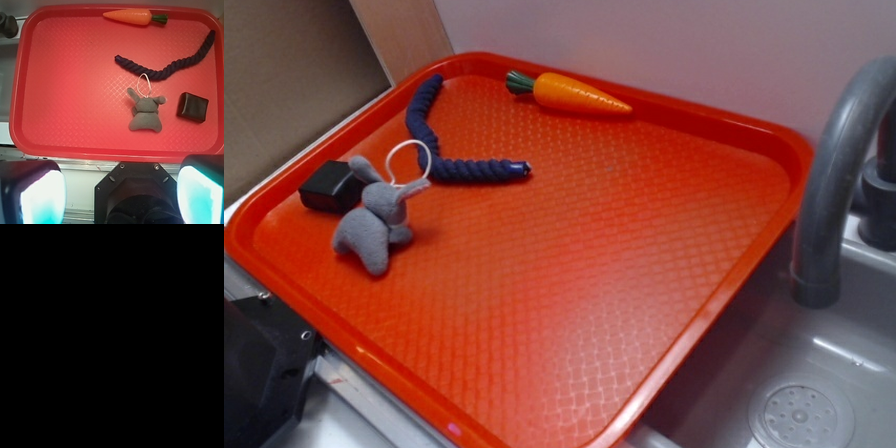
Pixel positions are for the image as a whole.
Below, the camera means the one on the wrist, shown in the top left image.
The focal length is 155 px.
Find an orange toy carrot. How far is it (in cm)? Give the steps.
Pixel: (128, 17)
Edges: (103, 13), (167, 18)
Apparent span = √((167 − 103)² + (18 − 13)²) = 64 px
Real span ≈ 12.0 cm
Depth = focal length × real span ÷ apparent span = 155 × 12.0 ÷ 64 = 29.1 cm
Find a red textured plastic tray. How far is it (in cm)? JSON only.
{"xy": [67, 116], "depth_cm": 27.7}
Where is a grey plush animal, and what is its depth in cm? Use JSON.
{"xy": [145, 113], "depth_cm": 24.7}
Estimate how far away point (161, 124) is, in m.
0.27
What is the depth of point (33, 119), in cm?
27.8
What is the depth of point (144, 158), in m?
0.25
